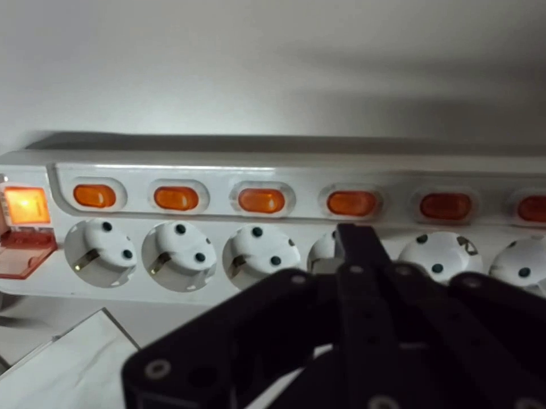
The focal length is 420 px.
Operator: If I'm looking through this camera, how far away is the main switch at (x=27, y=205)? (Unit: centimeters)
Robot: The distance from the camera to the main switch at (x=27, y=205) is 21.7 centimeters.
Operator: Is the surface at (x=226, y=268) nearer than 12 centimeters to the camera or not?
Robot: nope
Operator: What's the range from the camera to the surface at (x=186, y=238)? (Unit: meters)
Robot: The depth of the surface at (x=186, y=238) is 0.227 meters.
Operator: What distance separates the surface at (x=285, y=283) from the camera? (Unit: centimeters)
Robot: The surface at (x=285, y=283) lies at roughly 11.8 centimeters from the camera.
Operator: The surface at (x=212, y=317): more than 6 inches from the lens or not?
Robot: nope
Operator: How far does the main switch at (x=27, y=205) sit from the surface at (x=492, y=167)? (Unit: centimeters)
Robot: As the crow flies, the surface at (x=492, y=167) to the main switch at (x=27, y=205) is 22.8 centimeters.
